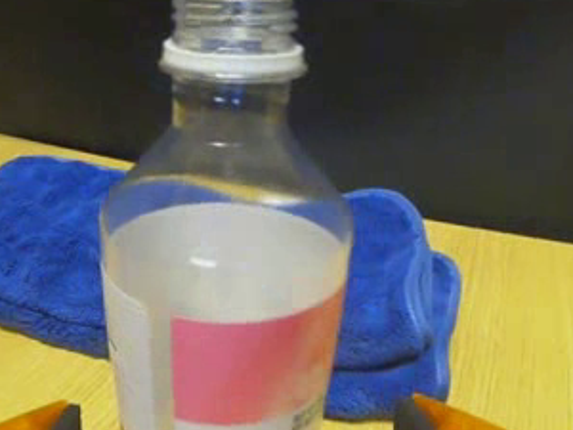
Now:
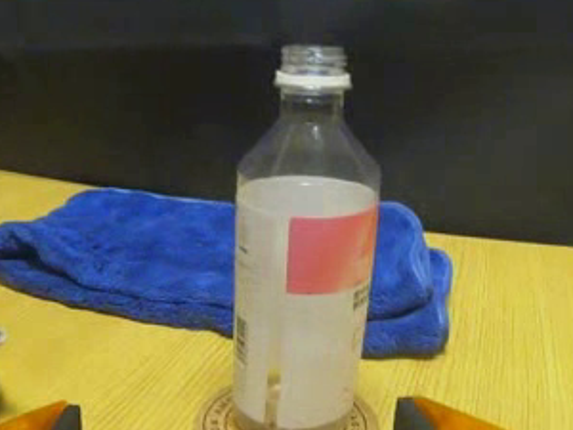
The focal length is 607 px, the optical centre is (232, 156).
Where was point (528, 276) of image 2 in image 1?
[552, 286]
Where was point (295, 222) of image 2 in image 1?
[189, 314]
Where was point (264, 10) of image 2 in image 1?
out of view
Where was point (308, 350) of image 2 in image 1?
out of view
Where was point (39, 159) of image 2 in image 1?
out of view
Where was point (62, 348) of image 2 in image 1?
out of view
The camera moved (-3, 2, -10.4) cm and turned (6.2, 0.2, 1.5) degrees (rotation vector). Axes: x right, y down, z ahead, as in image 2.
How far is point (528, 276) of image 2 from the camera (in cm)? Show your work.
In image 1: (552, 286)
Lens distortion: too large to triangulate
Depth ≈ 43.1 cm
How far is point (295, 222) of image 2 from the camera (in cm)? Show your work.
In image 1: (189, 314)
Lens distortion: too large to triangulate
Depth ≈ 21.2 cm
